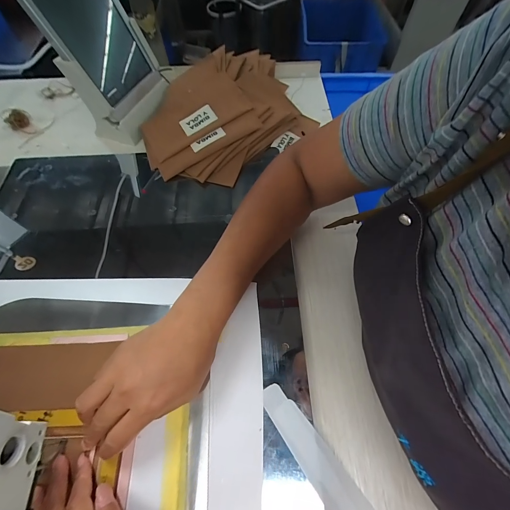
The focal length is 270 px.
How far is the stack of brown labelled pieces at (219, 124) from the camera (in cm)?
47.7
